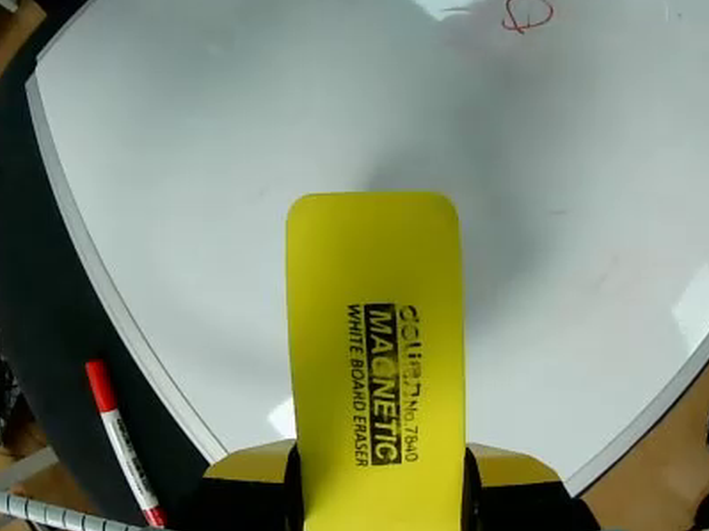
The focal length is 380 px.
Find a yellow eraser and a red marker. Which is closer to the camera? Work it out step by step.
Yellow eraser: pixel (375, 281), depth ≈ 9.3 cm
Red marker: pixel (98, 375), depth ≈ 20.1 cm
Comparison: 9.3 < 20.1
Closer: yellow eraser
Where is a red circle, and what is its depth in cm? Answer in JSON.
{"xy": [517, 27], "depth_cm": 19.4}
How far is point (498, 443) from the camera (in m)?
0.202
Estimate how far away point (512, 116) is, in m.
0.197
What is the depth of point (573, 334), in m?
0.200
